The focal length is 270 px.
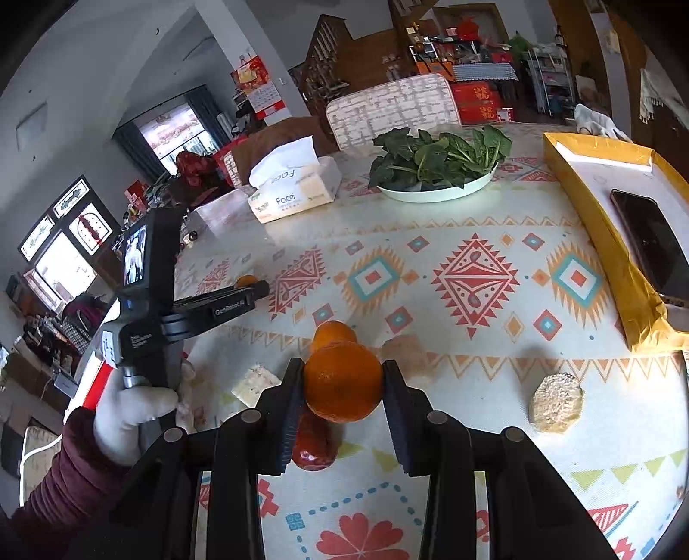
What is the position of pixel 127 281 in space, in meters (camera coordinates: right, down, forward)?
(-0.167, -0.013, 0.158)

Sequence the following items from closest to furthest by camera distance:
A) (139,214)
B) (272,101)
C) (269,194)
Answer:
(269,194) < (272,101) < (139,214)

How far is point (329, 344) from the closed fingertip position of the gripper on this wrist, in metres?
0.019

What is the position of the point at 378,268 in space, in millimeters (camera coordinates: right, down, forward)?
(36, -28, 247)

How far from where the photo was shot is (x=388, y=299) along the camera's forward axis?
218 mm

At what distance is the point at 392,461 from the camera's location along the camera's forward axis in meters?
0.132

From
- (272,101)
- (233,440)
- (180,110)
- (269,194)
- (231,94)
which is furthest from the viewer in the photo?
(231,94)

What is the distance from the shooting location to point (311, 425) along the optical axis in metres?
0.141

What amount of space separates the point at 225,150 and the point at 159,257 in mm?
2954

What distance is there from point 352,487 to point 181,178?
4.049 m

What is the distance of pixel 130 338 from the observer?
12.6 centimetres

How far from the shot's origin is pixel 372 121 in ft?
2.279

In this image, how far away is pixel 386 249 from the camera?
0.857 feet

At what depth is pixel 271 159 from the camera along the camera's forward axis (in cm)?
37.7

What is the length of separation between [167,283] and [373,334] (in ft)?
0.521

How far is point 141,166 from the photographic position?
12.864 feet

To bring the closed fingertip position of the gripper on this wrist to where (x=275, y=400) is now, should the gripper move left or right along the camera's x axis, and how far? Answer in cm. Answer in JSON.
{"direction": "left", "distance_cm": 2.4}

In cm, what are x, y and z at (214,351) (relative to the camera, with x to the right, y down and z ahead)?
(-14.0, 6.0, 26.7)

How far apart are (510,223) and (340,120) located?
0.731 meters

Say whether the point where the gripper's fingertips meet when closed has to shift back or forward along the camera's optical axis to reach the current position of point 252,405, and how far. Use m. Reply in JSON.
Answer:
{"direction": "forward", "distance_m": 0.032}

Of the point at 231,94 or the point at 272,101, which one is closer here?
the point at 272,101

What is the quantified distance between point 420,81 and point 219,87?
7263 millimetres

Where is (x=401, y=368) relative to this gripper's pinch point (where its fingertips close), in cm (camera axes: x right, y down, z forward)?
(3.3, 0.3, 1.3)

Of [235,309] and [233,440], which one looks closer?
[233,440]

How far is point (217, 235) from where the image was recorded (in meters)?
0.537

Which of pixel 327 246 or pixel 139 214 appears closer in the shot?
pixel 327 246

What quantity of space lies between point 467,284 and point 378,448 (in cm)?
13.8
